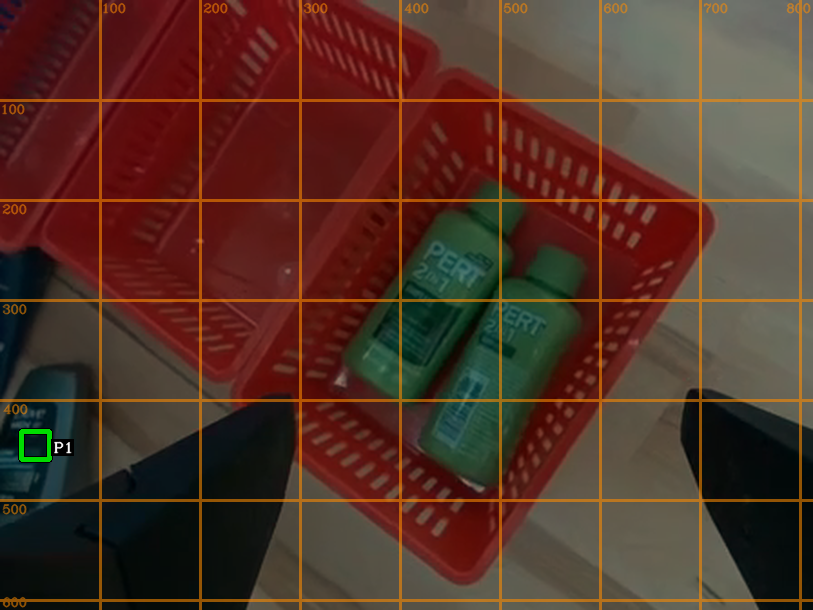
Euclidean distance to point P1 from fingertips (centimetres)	25.6
